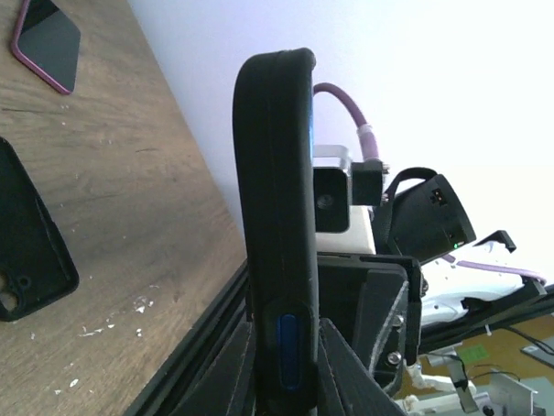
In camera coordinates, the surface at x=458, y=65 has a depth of 666 millimetres.
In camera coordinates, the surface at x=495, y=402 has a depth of 818 millimetres.
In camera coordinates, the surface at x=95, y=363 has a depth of 317 millimetres.
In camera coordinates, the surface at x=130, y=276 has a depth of 405 millimetres.
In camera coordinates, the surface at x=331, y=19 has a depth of 712 millimetres.
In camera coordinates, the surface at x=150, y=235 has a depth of 473 millimetres.
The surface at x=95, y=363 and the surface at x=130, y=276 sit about 107 millimetres from each other.
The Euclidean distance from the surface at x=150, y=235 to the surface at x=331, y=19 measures 550 millimetres.
